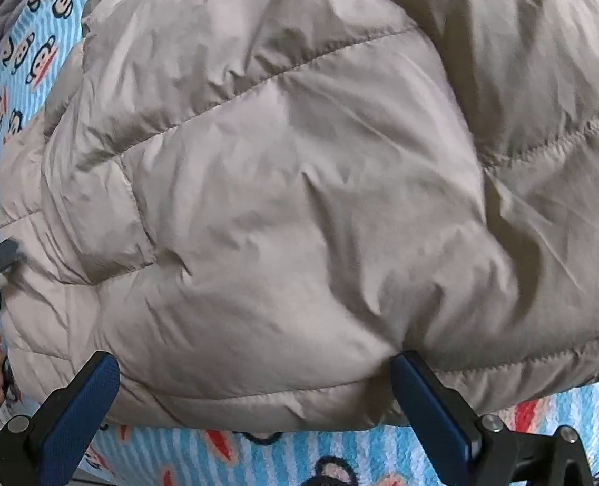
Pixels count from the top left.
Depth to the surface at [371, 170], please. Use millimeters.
100 mm
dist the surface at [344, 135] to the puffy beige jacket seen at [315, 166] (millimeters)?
14 mm
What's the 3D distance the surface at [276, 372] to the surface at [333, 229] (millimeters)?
53 mm
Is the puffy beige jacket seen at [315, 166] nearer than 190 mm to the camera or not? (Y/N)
Y
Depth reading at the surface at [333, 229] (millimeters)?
104 mm
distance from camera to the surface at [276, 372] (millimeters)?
108 mm
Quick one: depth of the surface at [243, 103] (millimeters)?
113 mm
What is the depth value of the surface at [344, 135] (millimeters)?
102 mm
